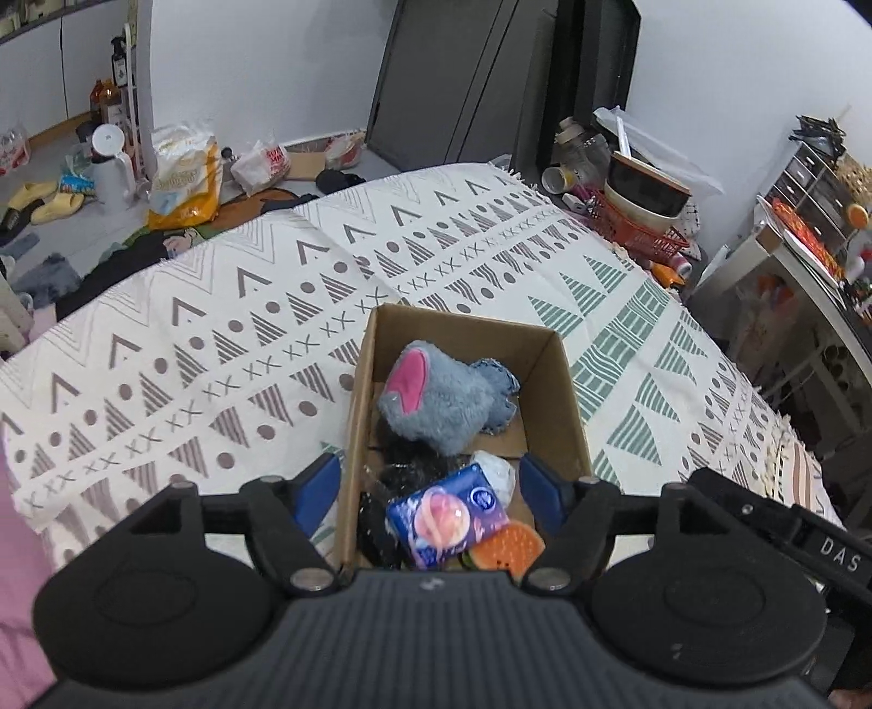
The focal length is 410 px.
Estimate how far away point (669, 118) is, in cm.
75.9
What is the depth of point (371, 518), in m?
0.251
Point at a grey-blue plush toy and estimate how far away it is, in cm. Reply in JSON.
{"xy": [437, 400], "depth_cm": 27.3}
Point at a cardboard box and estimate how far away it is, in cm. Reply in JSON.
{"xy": [546, 427], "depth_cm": 32.0}
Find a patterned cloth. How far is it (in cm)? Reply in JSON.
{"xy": [210, 370], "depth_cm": 33.5}
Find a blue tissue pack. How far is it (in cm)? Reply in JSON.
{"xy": [446, 518], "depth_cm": 25.2}
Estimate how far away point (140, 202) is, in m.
1.031
